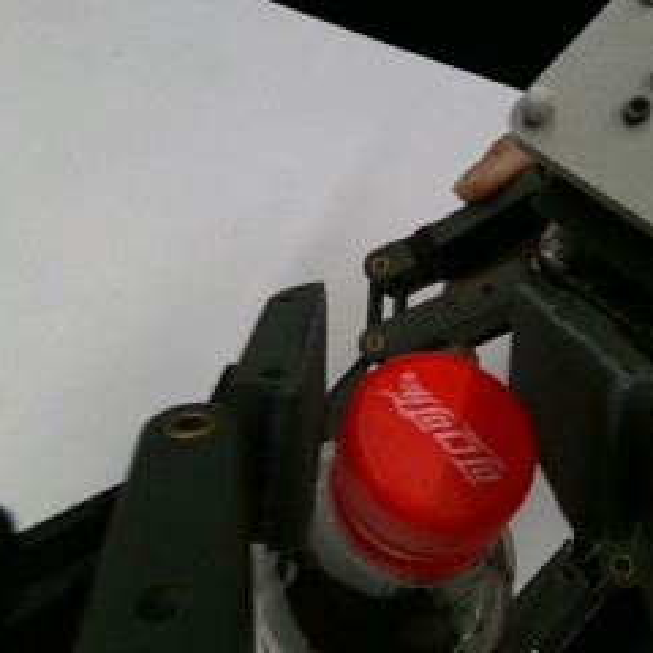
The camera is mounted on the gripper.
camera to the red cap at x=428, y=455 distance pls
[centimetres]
around 8.2 cm
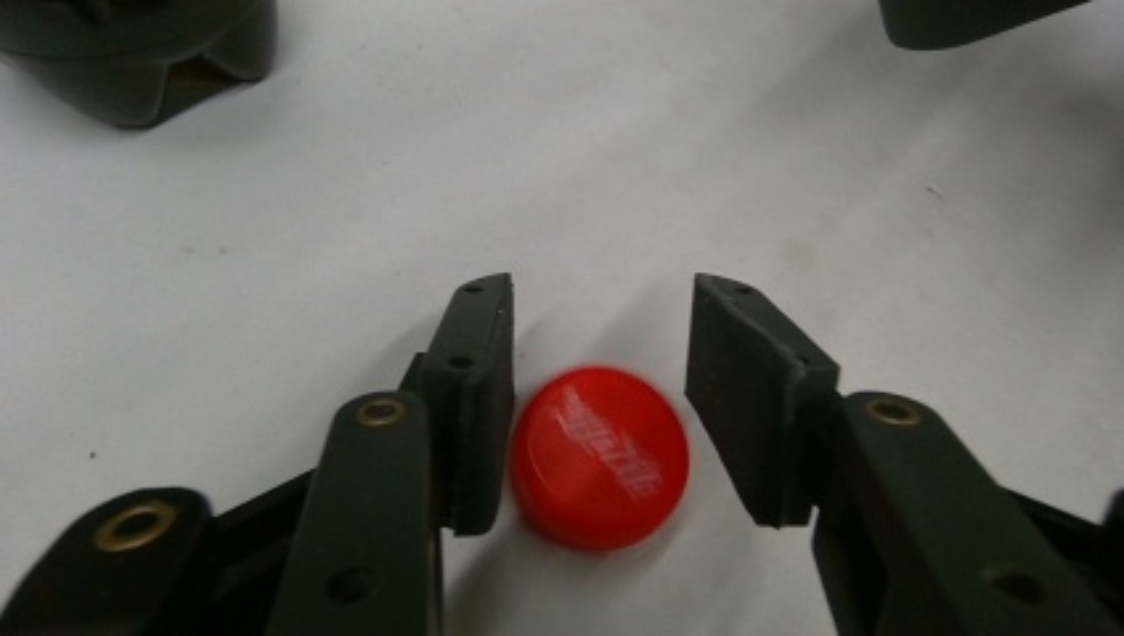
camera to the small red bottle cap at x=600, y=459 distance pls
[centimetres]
around 8.2 cm
